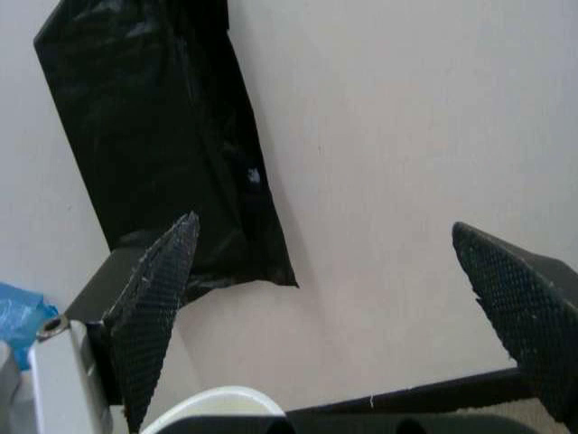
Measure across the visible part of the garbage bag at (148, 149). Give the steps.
True span ≈ 28.6 cm
Edges: (80, 167), (255, 123)
Span in pixels = √((255 - 80)² + (167 - 123)²) = 180 px
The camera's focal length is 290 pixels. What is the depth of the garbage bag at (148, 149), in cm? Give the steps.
Distance from the camera = focal length × true span / span in pixels = 290 × 28.6 / 180 = 46.1 cm
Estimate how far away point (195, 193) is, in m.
0.49
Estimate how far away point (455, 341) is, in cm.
52.5
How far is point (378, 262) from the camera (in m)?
0.51
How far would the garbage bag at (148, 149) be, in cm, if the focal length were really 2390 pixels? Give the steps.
Distance from the camera = focal length × true span / span in pixels = 2390 × 28.6 / 180 = 379.7 cm
